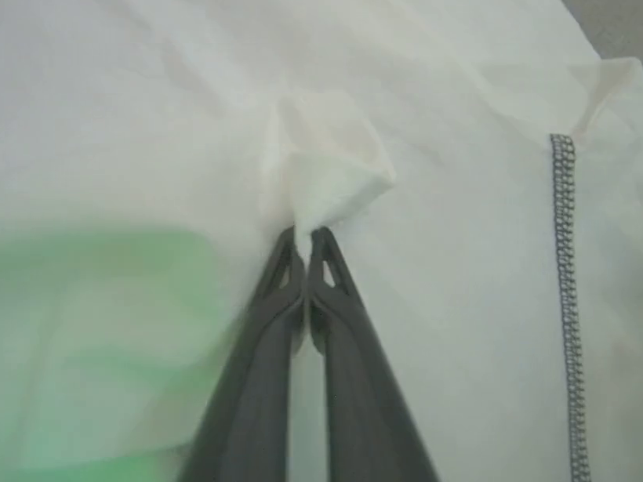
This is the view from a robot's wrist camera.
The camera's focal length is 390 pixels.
**Tell me the distance from the camera to the shirt located at [105, 99].**
~9.7 cm

**Work out which of the spot at [83, 106] and the spot at [535, 16] is closer to the camera.**
the spot at [83, 106]

**How far is the spot at [607, 400] from me, looking through this camera?**
~14.7 cm

**Can you tell how far the spot at [596, 259] is from the camera?**
~15.1 cm

**Let me know the depth of the spot at [66, 25].**
~9.5 cm

**Could you estimate how far the spot at [570, 345] is from the camera?**
~14.4 cm

